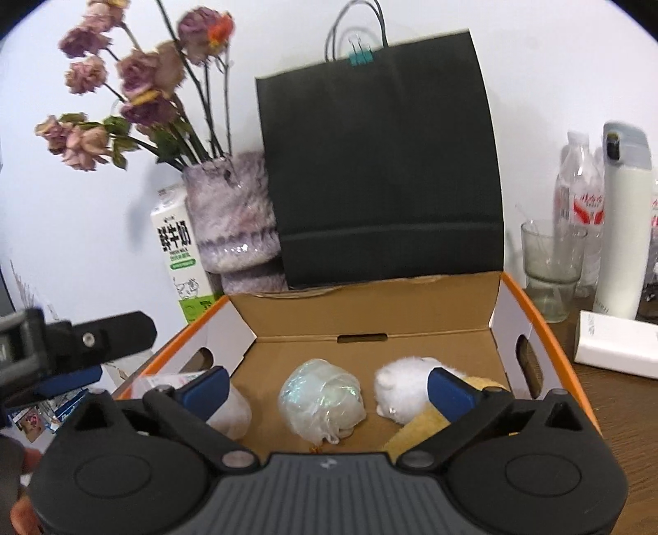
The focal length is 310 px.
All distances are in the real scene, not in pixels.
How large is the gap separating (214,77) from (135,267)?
0.48 metres

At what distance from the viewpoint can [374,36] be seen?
0.30 m

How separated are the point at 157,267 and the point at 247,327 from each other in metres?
0.38

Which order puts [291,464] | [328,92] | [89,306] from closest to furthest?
1. [291,464]
2. [328,92]
3. [89,306]

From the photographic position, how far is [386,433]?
226 mm

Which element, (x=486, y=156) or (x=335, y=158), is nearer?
(x=486, y=156)

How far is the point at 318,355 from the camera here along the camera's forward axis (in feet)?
1.13

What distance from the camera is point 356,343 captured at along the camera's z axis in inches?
13.87

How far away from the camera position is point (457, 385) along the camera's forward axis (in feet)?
0.34

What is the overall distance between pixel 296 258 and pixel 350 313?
0.09 m

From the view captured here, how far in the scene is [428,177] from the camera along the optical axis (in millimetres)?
280

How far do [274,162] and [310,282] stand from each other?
0.495ft

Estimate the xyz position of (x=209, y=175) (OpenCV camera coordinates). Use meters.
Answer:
(-0.148, -0.150, 0.336)

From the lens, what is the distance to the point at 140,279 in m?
0.65

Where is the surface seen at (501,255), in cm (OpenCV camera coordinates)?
(17.7, -4.3, 28.0)

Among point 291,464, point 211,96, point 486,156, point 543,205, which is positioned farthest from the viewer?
point 211,96

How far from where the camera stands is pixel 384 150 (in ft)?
0.94

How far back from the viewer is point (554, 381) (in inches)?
6.21

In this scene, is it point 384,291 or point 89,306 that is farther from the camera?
point 89,306

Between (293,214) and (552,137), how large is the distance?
1.226 feet

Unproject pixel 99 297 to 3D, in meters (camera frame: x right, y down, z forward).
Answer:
(-0.728, 0.002, 0.764)

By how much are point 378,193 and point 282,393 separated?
0.22 meters

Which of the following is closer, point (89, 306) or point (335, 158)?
point (335, 158)
